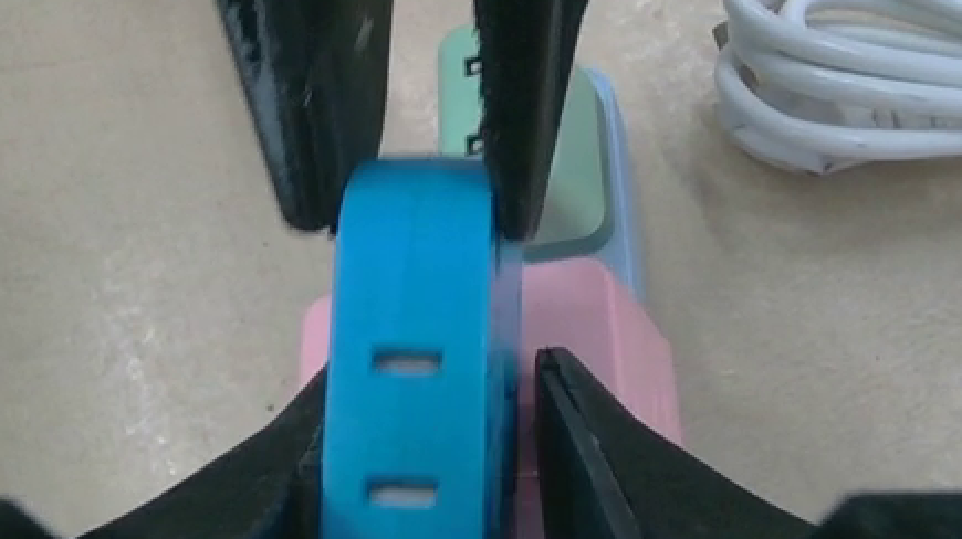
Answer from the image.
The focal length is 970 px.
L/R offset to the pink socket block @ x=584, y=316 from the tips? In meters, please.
Right: 0.021 m
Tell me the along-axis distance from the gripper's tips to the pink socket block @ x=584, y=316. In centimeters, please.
1.3 cm
